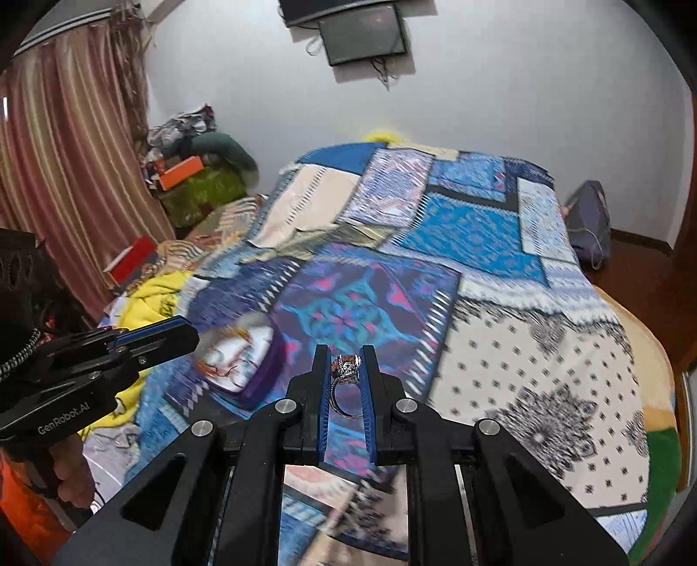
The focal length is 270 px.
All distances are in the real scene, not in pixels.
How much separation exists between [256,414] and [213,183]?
174.5 cm

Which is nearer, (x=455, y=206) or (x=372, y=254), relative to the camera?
(x=372, y=254)

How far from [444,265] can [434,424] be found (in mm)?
298

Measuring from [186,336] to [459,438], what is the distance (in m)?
0.144

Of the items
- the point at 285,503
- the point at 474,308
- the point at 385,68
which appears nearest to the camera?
the point at 285,503

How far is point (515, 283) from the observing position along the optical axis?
31.0cm

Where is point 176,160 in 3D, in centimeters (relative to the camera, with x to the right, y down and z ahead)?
(-98.5, -77.1, 127.2)

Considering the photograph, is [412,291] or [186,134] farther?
[186,134]

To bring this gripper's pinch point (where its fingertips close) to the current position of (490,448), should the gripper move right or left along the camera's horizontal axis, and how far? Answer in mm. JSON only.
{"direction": "right", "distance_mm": 39}

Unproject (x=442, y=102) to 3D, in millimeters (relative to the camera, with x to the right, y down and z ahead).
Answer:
(501, -907, 1016)

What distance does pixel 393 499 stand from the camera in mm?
152

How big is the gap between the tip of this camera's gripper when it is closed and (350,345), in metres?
0.132

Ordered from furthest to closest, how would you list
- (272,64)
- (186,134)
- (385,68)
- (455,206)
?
(186,134)
(272,64)
(385,68)
(455,206)

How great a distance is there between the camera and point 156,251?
1.078 m

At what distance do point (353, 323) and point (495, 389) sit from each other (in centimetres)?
15.7

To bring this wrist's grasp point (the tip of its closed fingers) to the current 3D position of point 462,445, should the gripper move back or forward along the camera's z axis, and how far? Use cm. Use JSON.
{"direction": "back", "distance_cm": 6.8}

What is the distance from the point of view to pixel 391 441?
6.7 centimetres

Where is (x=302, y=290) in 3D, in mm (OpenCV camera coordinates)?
(-45, 2, 328)

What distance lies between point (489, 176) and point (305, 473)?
684 mm

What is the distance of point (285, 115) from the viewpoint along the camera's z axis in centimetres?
132.9

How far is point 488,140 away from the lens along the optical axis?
1054mm

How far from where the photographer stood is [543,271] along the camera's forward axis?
1.147 feet

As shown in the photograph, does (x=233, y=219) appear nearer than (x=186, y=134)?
Yes

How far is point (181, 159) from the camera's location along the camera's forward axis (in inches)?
50.50

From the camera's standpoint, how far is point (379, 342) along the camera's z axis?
0.252 meters

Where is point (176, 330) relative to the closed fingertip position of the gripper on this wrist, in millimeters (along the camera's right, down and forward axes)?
(-93, -12, 2)

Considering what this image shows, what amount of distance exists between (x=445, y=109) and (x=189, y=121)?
1488 millimetres
